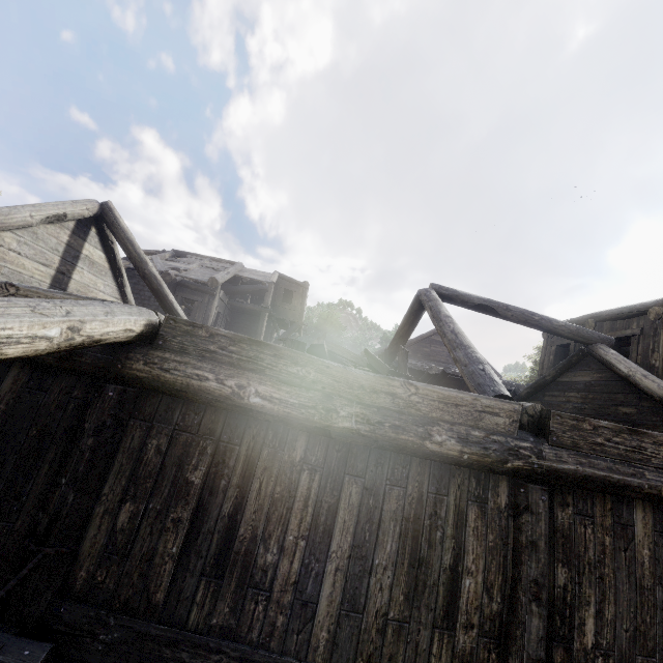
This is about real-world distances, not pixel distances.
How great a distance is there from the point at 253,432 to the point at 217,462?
474mm

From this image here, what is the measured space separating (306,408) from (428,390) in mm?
1451

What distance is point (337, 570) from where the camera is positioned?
11.2 feet

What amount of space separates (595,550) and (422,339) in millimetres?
20060

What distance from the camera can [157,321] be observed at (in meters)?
3.85

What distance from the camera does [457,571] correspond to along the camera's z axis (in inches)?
138

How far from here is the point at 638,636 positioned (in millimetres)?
3549

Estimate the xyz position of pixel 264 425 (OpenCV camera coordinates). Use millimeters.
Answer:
(-743, 1042, 3686)

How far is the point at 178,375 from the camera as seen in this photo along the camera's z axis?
3.53 m

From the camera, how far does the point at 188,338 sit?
147 inches

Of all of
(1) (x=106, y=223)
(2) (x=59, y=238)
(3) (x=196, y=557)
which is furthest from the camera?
(1) (x=106, y=223)

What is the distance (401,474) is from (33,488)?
3.77 meters

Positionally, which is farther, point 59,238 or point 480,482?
point 59,238

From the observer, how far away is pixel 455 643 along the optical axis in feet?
11.1

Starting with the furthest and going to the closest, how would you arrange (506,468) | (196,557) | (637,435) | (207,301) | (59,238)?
(207,301), (59,238), (637,435), (506,468), (196,557)

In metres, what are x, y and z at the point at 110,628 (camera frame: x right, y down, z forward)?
(-2.06, 2.77, 3.09)

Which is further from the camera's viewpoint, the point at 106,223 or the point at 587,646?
the point at 106,223

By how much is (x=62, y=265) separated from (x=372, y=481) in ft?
30.0

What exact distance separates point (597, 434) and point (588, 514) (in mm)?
906

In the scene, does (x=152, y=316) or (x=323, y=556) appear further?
(x=152, y=316)

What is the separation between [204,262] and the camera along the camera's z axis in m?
21.1

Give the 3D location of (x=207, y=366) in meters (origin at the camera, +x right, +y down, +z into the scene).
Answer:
(-1.37, 0.38, 3.66)

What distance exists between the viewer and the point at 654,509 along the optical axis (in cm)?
385
